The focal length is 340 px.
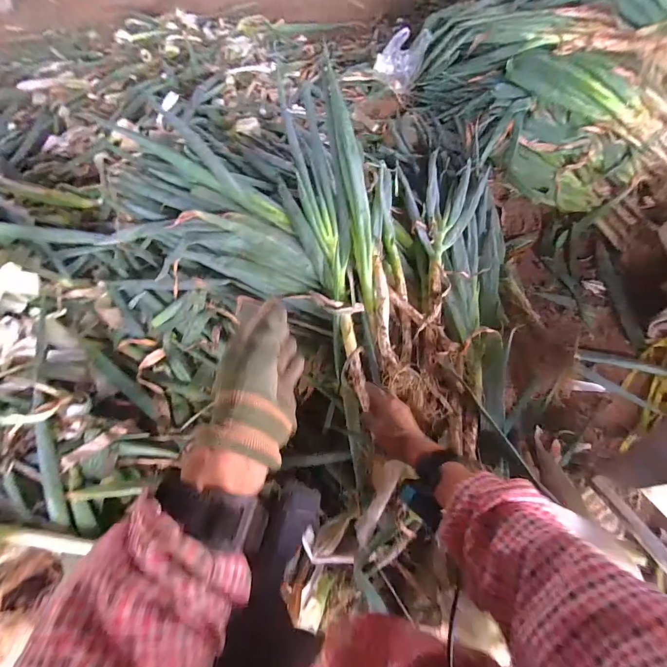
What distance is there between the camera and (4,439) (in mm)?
656

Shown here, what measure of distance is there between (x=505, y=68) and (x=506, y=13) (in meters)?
0.16

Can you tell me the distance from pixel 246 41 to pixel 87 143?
2.746ft

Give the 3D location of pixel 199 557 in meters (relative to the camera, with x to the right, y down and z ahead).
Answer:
(-0.079, 0.132, 0.200)

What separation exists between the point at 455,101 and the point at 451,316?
0.92 meters

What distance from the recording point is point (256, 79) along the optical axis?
4.392ft

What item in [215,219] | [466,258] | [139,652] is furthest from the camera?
[466,258]

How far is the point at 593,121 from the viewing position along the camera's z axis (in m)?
0.95

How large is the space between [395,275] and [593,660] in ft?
2.07

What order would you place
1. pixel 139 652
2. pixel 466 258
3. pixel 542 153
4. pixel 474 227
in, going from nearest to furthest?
pixel 139 652, pixel 466 258, pixel 474 227, pixel 542 153

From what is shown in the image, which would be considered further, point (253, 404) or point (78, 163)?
point (78, 163)

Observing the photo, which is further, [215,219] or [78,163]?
[78,163]

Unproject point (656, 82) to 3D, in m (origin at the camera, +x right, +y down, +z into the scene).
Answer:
(0.818, -0.637, 0.863)

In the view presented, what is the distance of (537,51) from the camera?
1.00 metres

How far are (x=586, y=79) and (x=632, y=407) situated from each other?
89.3 cm

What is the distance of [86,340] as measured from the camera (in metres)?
0.80

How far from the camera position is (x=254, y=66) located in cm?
138.5

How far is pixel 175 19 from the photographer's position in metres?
1.53

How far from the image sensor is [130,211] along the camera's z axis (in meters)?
0.74

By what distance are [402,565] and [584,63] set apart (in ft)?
4.39

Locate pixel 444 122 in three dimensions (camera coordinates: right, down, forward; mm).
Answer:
(390, -742, 1199)

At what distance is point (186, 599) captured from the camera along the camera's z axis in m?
0.19
